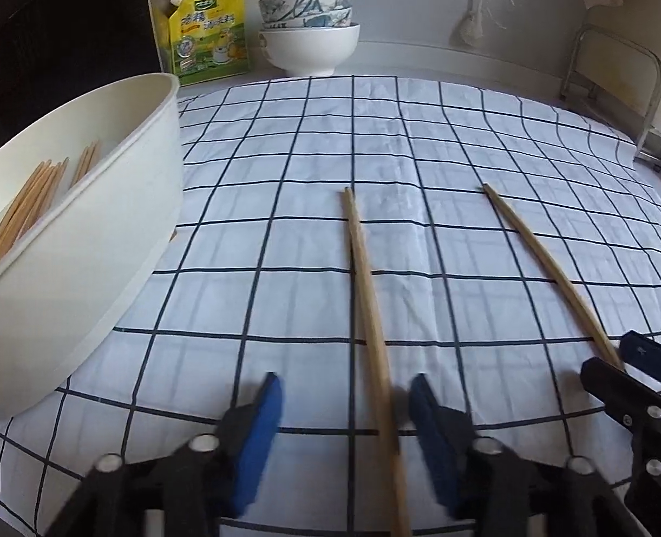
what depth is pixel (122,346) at 13.6 centimetres
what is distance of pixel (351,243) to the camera 17.5 centimetres
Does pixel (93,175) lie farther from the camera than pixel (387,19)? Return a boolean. false
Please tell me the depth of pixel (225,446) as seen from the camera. 7.3 centimetres
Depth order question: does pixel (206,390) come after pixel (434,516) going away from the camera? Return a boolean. true
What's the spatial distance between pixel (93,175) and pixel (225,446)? 10.0 centimetres
